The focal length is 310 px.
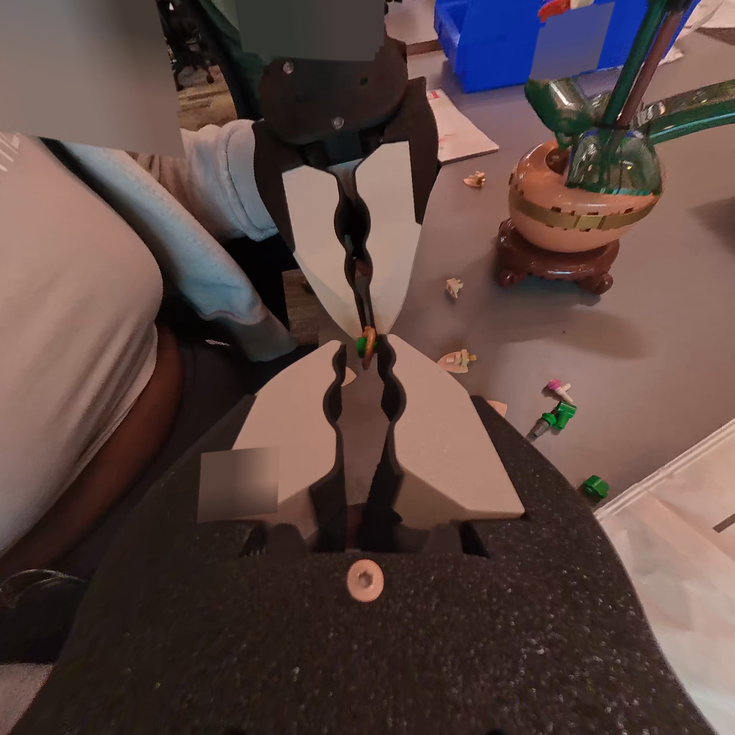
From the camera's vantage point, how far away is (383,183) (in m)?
0.14

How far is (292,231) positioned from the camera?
148 mm

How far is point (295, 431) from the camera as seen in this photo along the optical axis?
3.19 inches

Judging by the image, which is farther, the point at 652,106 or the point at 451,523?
the point at 652,106

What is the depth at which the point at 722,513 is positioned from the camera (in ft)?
0.40

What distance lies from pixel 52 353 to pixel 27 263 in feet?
0.14

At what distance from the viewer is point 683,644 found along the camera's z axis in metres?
0.11

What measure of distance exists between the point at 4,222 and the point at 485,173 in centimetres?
37.0

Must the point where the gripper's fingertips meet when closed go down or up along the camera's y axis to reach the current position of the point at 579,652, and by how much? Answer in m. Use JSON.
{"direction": "down", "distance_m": 0.050}

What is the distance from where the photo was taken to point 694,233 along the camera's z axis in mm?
240

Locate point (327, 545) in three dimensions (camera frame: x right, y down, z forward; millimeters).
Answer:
(-20, 89, 154)

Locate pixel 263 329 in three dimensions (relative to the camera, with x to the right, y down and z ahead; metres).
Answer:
(-0.116, -0.042, 0.345)

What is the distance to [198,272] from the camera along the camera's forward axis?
27.5 cm

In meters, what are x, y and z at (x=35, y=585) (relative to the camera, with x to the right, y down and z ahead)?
(-0.198, 0.130, 0.184)

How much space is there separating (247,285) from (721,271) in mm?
369

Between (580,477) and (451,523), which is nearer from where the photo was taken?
(451,523)

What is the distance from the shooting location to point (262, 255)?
1.132 feet

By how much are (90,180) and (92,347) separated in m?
0.13

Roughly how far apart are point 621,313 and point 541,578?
0.22 m

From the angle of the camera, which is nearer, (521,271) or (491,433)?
(491,433)

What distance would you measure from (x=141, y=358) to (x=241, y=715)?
0.823 ft

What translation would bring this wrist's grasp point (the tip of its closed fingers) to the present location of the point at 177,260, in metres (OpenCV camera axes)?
(-0.160, -0.080, 0.119)

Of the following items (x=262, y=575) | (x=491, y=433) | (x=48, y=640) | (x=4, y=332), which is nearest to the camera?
(x=262, y=575)

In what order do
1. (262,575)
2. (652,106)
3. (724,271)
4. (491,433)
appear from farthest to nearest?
(724,271) > (652,106) > (491,433) > (262,575)

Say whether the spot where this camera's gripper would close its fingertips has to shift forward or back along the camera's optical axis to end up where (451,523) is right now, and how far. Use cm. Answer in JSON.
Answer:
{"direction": "back", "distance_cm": 8.0}

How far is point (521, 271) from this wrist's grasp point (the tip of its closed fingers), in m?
0.14

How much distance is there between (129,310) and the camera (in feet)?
0.65
